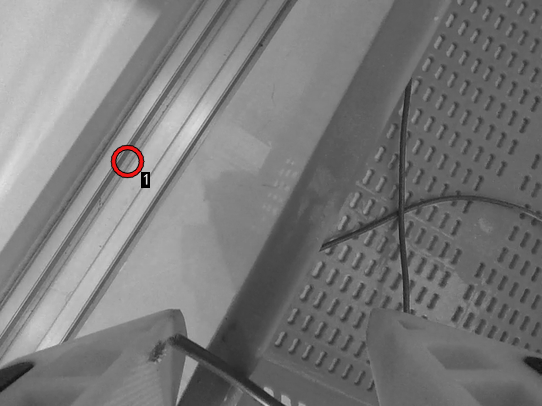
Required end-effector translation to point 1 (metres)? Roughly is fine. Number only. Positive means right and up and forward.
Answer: (-0.08, 0.01, 0.11)
